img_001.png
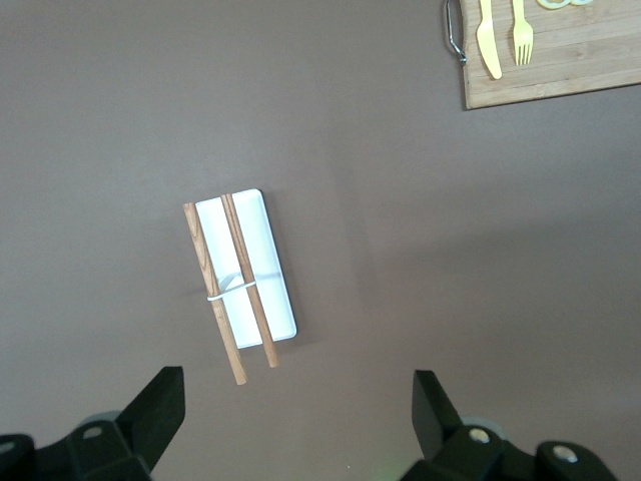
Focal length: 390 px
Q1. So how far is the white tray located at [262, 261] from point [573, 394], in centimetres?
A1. Around 55.1 cm, point to point.

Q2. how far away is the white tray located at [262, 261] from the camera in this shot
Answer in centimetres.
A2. Around 59.5 cm.

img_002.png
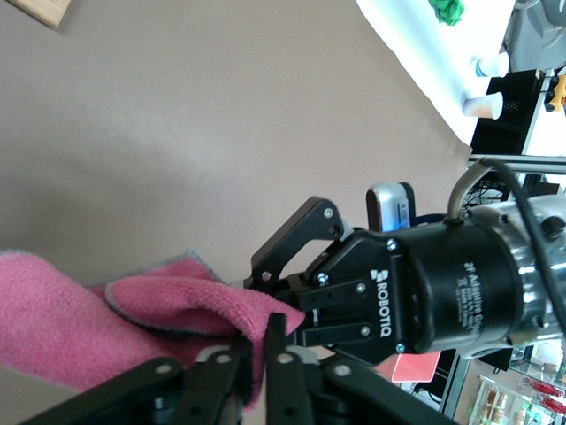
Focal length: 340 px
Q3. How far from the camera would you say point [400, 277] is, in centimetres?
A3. Looks like 21.4 cm.

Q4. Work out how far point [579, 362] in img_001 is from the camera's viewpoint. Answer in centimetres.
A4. Roughly 62.3 cm from the viewpoint.

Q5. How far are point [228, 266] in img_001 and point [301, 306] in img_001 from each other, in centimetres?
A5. Around 13.0 cm, point to point.

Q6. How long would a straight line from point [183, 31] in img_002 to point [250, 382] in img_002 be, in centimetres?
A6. It comes to 45.6 cm.

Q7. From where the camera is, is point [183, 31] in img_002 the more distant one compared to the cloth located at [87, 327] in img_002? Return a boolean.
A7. True

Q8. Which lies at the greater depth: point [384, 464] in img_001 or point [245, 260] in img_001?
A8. Point [384, 464] in img_001 is more distant.

